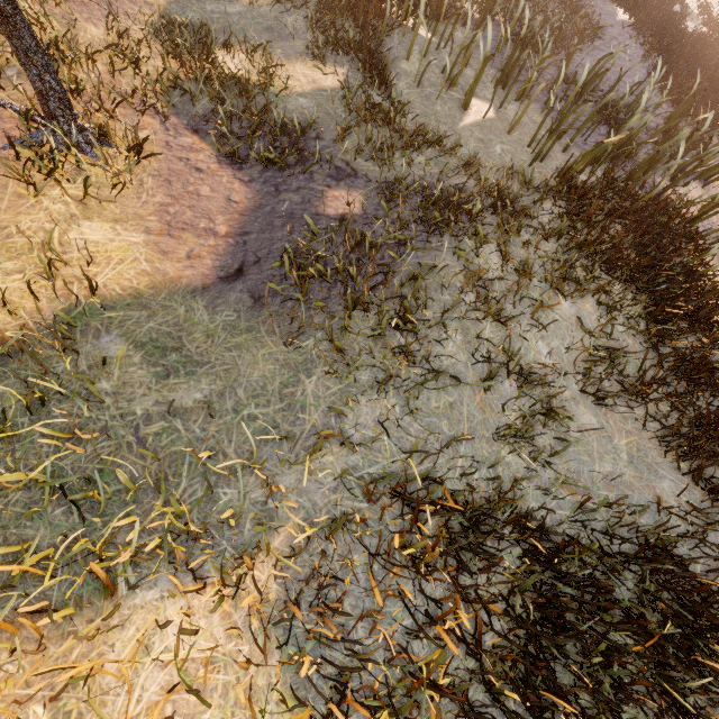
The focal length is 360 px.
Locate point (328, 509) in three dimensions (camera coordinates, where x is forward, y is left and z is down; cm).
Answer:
(282, 24, 118)

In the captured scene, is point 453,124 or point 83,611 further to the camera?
point 453,124

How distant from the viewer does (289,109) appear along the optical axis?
215 inches

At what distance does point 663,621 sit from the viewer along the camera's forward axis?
3.58m

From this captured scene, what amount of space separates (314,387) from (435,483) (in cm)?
143

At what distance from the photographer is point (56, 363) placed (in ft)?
9.30

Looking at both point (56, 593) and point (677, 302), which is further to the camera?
point (677, 302)

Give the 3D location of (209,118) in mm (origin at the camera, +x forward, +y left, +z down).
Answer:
(4727, 1972, -3168)

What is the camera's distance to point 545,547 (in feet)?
10.8

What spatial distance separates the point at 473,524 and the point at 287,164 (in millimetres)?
4857

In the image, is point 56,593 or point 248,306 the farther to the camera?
point 248,306

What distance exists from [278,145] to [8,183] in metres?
3.05

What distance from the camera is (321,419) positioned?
3146 mm

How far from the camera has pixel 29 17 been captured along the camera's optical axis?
505cm

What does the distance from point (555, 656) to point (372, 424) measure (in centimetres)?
241

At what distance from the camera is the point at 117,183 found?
12.7ft

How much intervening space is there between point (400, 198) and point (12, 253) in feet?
13.3

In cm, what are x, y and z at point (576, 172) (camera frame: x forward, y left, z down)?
(634, -384, -330)

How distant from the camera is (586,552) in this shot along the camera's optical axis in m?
3.45

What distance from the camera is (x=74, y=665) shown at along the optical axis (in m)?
1.81

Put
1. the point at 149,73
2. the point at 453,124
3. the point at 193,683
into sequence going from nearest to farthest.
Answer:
the point at 193,683 < the point at 149,73 < the point at 453,124

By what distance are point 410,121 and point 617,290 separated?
13.8ft

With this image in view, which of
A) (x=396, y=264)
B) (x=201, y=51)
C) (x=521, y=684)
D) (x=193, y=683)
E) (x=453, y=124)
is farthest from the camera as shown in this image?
(x=453, y=124)
